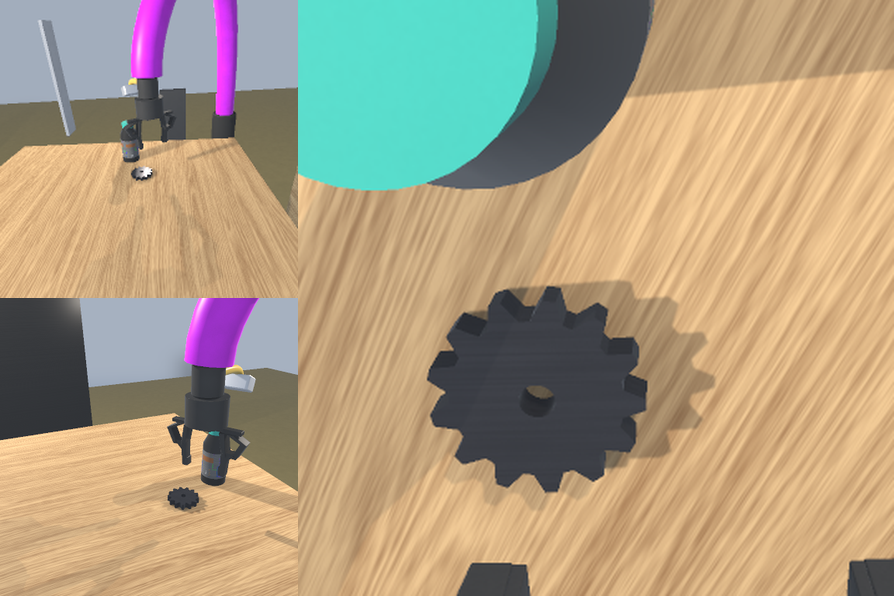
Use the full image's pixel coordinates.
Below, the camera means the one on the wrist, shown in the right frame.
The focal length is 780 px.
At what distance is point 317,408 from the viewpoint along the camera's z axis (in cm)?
21.0

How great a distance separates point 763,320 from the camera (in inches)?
7.52

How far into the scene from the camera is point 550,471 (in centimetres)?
20.1

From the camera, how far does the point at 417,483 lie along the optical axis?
0.711 ft

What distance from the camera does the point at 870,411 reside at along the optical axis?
19.8cm

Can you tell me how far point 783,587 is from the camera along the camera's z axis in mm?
221

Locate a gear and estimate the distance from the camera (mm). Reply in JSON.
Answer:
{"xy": [550, 361], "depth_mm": 189}

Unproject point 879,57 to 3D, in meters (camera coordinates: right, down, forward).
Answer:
(0.062, -0.053, 0.166)

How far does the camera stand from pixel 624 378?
0.644 feet

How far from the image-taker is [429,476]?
21.6cm

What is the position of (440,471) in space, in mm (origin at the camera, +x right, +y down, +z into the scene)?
(-41, 47, 215)
